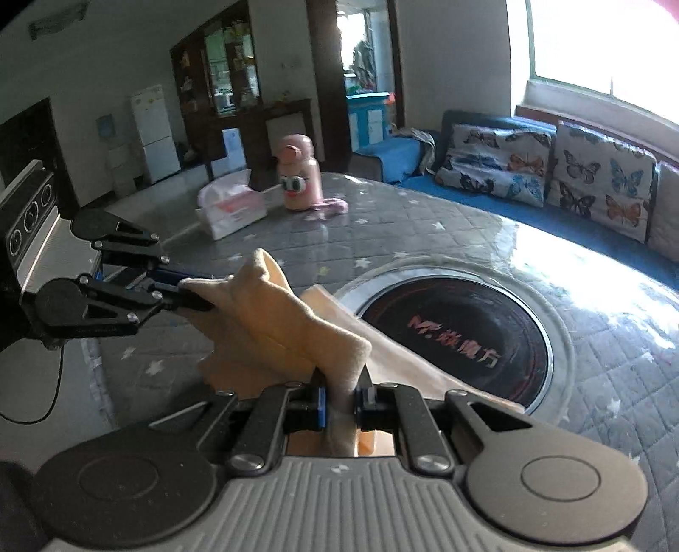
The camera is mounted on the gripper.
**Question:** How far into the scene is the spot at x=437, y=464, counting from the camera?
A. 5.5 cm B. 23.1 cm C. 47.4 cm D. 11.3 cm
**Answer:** A.

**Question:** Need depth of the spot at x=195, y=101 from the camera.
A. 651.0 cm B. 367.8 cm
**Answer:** B.

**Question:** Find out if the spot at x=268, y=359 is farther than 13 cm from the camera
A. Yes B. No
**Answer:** A.

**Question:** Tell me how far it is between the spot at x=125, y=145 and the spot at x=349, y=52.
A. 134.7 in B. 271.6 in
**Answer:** A.

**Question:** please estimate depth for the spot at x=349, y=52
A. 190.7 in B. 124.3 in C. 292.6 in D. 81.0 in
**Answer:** B.

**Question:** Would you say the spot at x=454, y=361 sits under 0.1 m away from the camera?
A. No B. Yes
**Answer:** A.

